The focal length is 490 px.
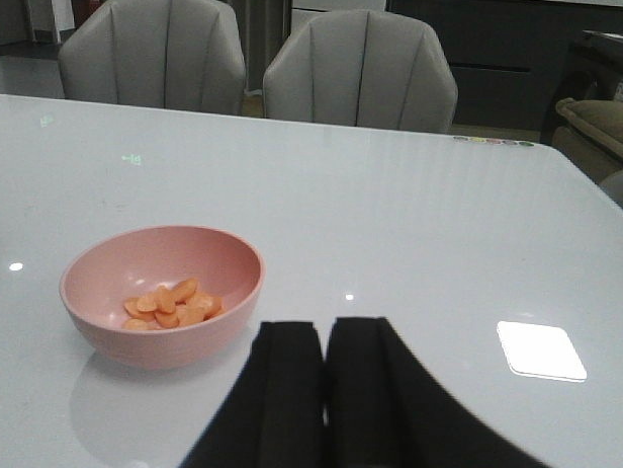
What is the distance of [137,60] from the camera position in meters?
1.327

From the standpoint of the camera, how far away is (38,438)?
11.80 inches

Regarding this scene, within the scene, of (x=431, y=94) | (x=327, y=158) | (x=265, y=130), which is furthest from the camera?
(x=431, y=94)

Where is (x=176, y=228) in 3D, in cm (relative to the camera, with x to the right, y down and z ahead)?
(-11.6, -0.5, 42.7)

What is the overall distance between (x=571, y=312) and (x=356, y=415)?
16.52 inches

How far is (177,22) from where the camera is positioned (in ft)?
4.351

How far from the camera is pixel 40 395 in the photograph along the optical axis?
0.328 meters

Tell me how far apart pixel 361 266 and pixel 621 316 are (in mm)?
233

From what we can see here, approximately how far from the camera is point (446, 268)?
490 mm

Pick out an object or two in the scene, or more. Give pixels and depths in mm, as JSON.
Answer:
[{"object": "ham", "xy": [172, 305], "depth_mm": 396}, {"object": "bowl", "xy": [165, 344], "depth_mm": 312}]

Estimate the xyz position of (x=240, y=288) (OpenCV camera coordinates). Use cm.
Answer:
(-5.8, 4.4, 40.8)

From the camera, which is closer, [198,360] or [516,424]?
[516,424]

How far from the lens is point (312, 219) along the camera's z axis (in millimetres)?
568

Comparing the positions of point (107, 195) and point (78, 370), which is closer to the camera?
point (78, 370)

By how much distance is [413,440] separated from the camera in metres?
0.075

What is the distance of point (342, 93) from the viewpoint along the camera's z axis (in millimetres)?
1311

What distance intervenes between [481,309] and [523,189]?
31.0cm

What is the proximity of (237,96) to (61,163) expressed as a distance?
2.130 feet
